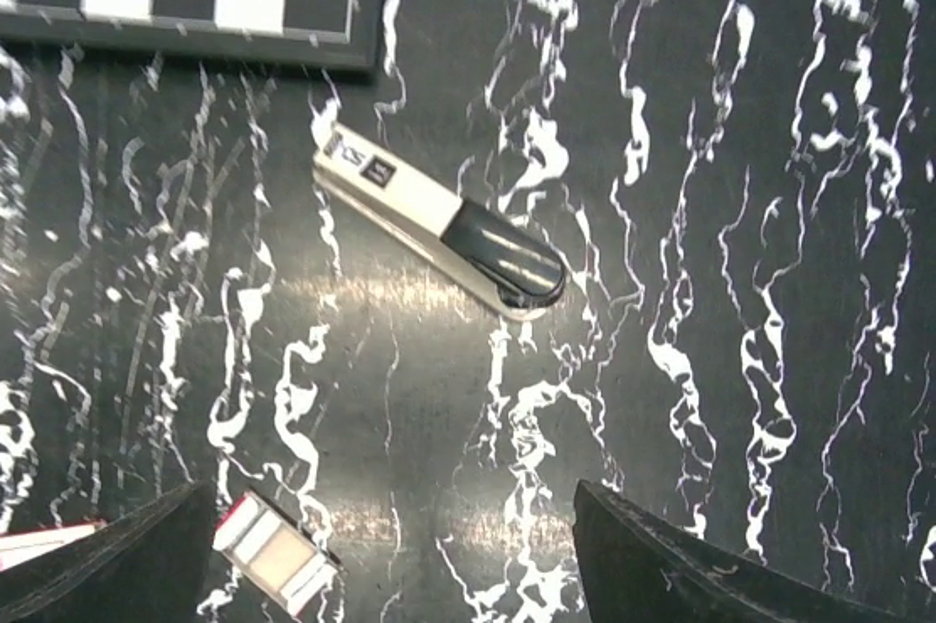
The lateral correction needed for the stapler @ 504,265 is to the right.
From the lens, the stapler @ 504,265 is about 322mm away.
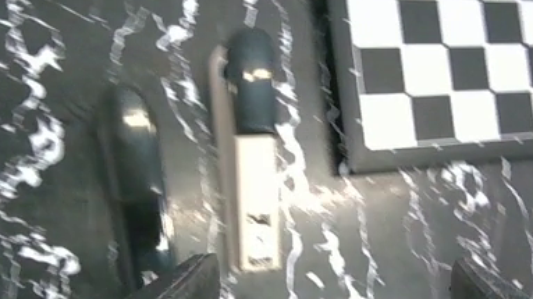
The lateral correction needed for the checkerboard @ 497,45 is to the right.
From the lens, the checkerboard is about 416mm away.
